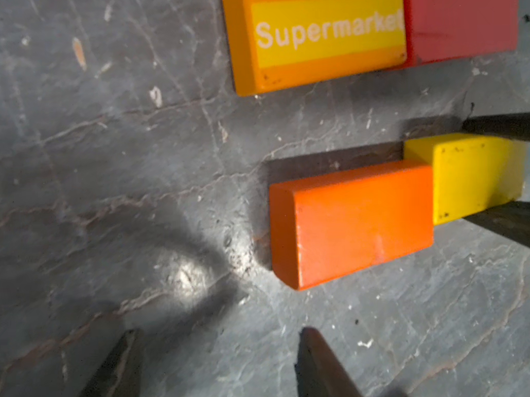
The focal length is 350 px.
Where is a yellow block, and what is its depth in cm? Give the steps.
Position in the image: (479, 165)
Endpoints: (459, 133), (483, 210)
Span in the image = √((483 - 459)² + (210 - 133)²) = 81 px
Real span ≈ 3.3 cm
Distance from the camera = focal length · real span / span in the image = 350 · 3.3 / 81 = 14.3 cm
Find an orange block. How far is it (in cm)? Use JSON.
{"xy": [349, 218], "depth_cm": 10.8}
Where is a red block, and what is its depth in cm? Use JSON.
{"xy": [462, 2], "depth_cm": 12.1}
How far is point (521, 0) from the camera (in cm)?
16.1
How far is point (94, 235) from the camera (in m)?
0.092
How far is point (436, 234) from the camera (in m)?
0.150
